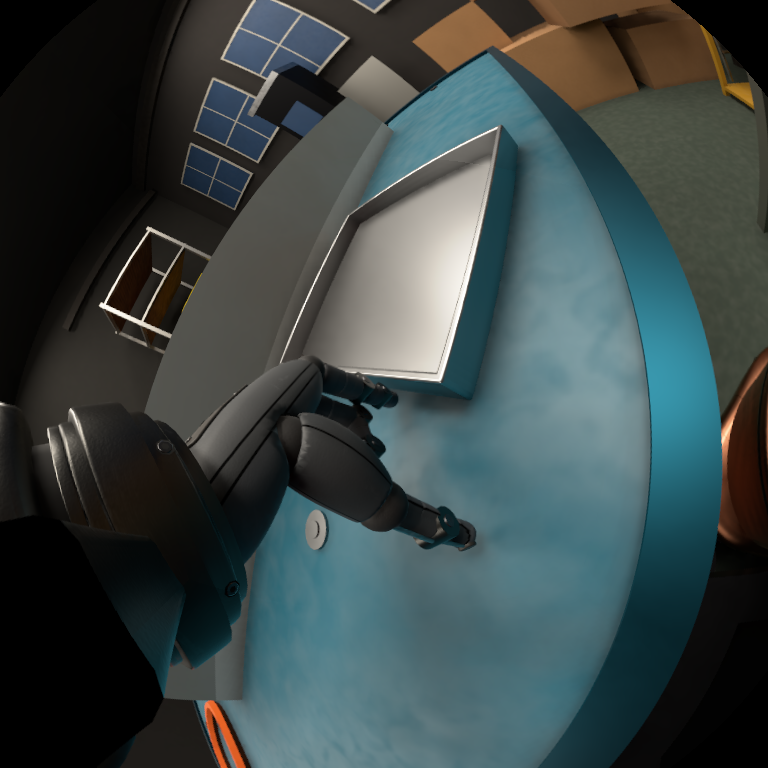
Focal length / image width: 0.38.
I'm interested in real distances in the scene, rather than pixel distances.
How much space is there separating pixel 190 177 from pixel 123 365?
355.5 cm

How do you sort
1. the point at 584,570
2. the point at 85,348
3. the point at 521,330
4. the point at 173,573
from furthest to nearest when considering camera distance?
the point at 85,348
the point at 521,330
the point at 584,570
the point at 173,573

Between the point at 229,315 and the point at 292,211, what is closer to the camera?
the point at 229,315

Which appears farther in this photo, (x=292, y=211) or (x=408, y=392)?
(x=292, y=211)

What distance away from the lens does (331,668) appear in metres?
0.146

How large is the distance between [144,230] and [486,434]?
6640 mm

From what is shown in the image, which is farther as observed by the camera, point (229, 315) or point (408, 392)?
point (229, 315)

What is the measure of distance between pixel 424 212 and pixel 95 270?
6042 millimetres

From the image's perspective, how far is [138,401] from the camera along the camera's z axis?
365.7cm

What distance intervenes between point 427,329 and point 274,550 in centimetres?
28.1

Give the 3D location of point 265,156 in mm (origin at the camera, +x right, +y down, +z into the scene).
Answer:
(-1839, -3530, 3236)

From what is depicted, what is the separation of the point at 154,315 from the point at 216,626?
4.503 m

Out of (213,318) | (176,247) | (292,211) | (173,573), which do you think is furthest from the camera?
(176,247)

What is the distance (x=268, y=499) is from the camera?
0.204 feet

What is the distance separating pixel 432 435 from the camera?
170 mm

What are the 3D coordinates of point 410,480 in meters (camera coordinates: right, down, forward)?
(0.016, 0.059, 0.170)

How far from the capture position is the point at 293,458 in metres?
0.076

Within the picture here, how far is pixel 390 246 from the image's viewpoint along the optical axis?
292 mm

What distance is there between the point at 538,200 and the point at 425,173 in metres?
0.169

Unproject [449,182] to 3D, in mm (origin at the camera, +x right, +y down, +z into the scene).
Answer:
(70, -215, 251)

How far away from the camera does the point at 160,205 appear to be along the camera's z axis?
3.855 meters

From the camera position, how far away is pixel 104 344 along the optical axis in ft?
10.704

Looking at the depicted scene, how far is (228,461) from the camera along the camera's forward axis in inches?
2.29
